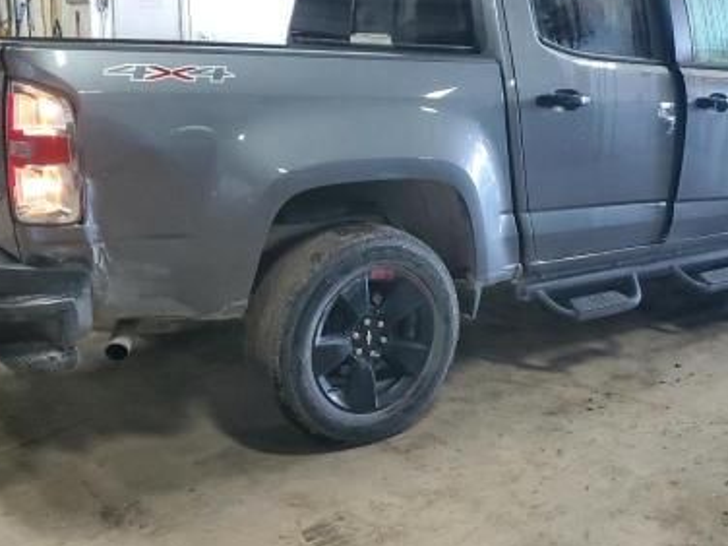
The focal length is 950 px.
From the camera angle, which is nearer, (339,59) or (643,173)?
(339,59)

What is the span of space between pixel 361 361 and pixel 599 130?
1.34 metres

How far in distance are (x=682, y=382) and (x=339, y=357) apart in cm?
160

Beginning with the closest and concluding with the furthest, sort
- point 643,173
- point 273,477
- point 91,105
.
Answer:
point 91,105 → point 273,477 → point 643,173

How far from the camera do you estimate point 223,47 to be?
9.61 ft

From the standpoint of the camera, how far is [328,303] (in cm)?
315

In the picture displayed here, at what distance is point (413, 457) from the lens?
3.31 m

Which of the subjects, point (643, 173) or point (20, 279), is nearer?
point (20, 279)

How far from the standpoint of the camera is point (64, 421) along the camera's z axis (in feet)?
11.9

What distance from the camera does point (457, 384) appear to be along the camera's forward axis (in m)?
3.97

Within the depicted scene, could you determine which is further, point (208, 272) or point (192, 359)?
point (192, 359)

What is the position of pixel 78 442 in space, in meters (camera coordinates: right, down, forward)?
(-1.01, 0.60, 3.44)

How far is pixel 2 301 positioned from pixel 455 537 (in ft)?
4.83

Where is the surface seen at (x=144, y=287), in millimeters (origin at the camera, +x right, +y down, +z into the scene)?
(-665, 42, 2909)

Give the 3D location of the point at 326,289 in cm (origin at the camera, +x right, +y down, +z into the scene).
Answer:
(-12, 5, 313)

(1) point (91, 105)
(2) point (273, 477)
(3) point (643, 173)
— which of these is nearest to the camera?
(1) point (91, 105)

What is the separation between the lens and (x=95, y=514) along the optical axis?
9.71 feet

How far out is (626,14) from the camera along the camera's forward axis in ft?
12.6

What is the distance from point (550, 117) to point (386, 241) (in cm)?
86

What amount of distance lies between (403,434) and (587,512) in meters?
0.79

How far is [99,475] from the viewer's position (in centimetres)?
320

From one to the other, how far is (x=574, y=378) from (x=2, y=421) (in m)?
2.27

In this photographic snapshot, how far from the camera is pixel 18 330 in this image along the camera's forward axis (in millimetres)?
2762
